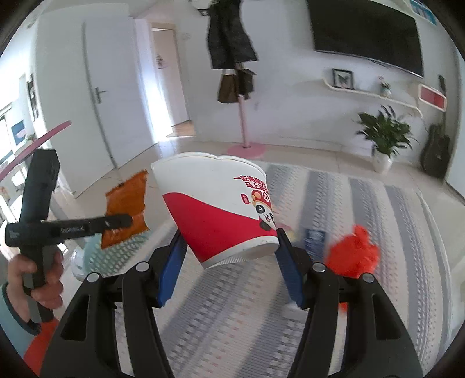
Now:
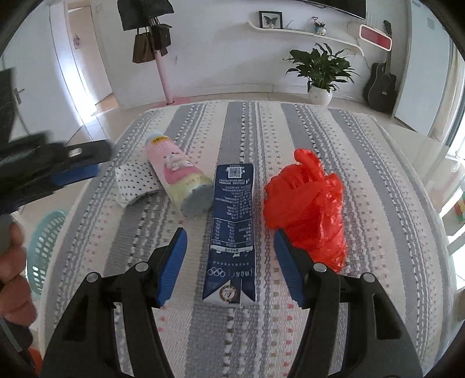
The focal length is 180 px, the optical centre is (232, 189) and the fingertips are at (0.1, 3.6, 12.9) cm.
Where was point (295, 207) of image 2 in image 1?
[346, 264]
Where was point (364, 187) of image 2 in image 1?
[396, 256]
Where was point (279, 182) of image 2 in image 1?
[339, 245]
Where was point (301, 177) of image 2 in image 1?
[354, 244]
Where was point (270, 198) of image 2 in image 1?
[332, 255]
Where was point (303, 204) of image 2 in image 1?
[351, 263]
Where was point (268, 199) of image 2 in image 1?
[331, 256]
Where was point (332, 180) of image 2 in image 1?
[373, 249]
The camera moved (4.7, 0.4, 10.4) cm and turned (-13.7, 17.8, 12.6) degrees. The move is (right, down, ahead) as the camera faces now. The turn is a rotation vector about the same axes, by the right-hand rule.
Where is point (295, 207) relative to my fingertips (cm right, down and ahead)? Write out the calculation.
Same point in image 1: (346, 264)
Lens distortion: too large to triangulate
Depth ≈ 15.4 cm
Right of the camera ≈ 5.7 cm
Down from the camera ≈ 1.7 cm
Offset = (right, down, depth) - fingertips = (5.7, 1.7, 15.4) - (0.1, 3.6, 12.9) = (5.6, -1.9, 2.5) cm
Would the fingertips close on that exact spot? no
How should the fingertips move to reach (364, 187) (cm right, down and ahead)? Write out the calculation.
Same point in image 1: (396, 256)
Lens distortion: too large to triangulate
Depth ≈ 21.5 cm
Right of the camera ≈ 19.7 cm
Down from the camera ≈ -0.2 cm
Offset = (right, down, depth) - fingertips = (19.7, -0.2, 21.5) - (0.1, 3.6, 12.9) = (19.6, -3.8, 8.6) cm
Would the fingertips close on that exact spot? no
